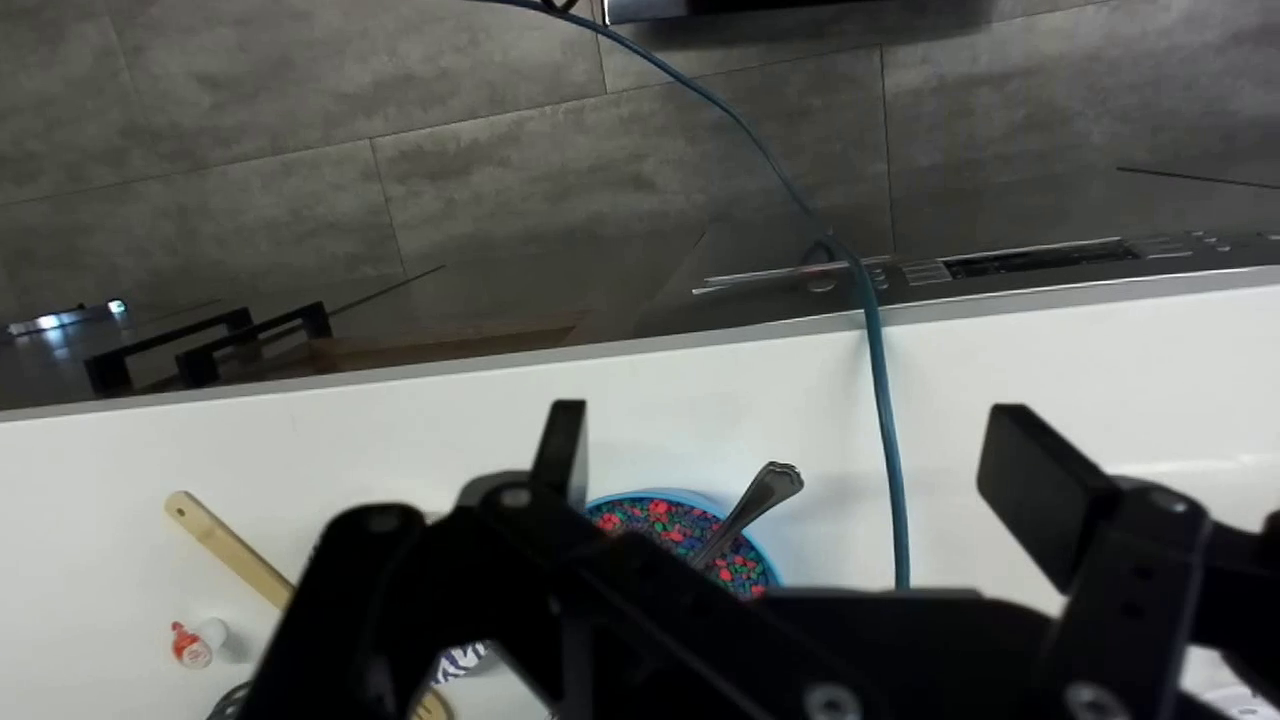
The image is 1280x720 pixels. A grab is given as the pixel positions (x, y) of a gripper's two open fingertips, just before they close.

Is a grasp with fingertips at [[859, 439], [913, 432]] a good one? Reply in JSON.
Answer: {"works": true}

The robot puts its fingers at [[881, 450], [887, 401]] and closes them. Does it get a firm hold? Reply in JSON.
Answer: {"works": false, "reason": "too_narrow"}

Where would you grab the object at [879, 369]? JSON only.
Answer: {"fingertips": [[861, 436], [911, 432]]}

